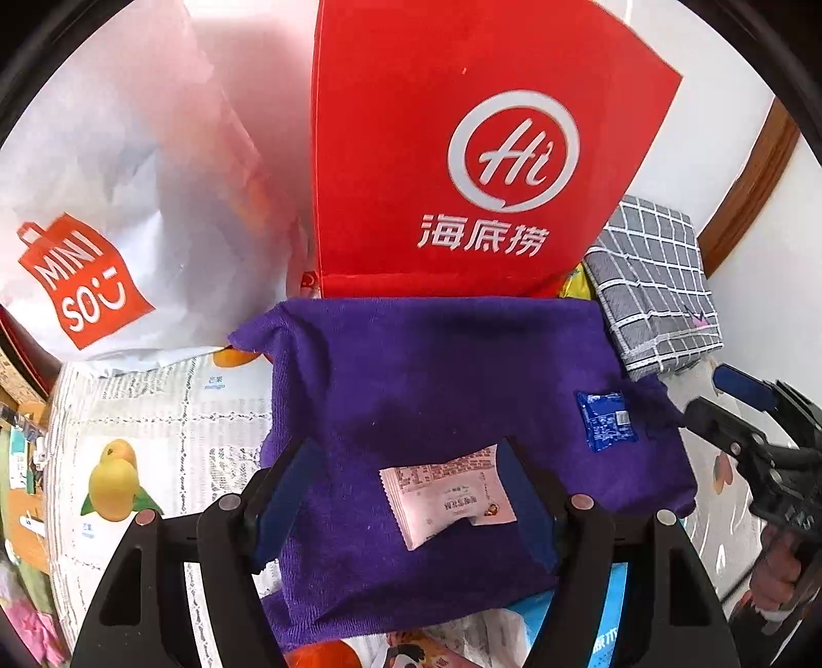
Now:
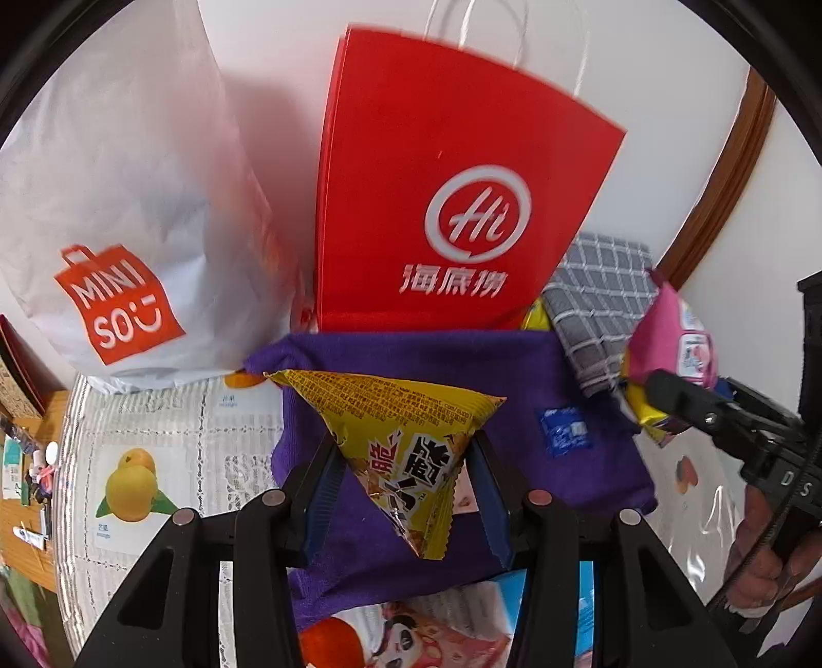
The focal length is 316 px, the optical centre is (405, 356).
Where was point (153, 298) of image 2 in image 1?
[114, 271]
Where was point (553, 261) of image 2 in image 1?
[602, 217]
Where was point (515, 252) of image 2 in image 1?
[559, 203]
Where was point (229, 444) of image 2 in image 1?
[215, 434]
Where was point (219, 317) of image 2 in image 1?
[192, 287]
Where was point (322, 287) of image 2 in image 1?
[320, 244]
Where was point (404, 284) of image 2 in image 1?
[423, 238]
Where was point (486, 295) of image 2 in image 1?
[524, 254]
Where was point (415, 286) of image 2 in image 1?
[437, 241]
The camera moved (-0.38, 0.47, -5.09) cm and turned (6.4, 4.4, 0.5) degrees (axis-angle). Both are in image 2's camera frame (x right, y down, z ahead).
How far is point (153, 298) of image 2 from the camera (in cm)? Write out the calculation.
In image 1: (114, 271)
Lens distortion: too large to triangulate
Depth by eye ≈ 15.4 cm
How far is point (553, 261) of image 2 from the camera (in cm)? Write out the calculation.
In image 1: (602, 217)
Lens distortion: too large to triangulate
Depth by eye ≈ 27.2 cm
